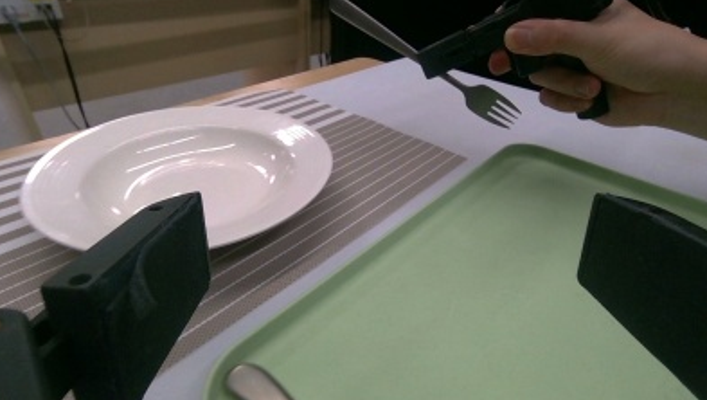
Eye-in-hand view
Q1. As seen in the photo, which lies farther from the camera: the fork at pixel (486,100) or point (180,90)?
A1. It's point (180,90).

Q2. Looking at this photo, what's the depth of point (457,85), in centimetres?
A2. I'd estimate 32.6 cm.

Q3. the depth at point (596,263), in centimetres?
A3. It's roughly 9.2 cm from the lens.

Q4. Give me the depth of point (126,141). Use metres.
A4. It's 0.327 m away.

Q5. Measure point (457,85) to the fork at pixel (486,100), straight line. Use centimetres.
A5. They're about 2.6 cm apart.

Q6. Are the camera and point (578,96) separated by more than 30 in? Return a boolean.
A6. false

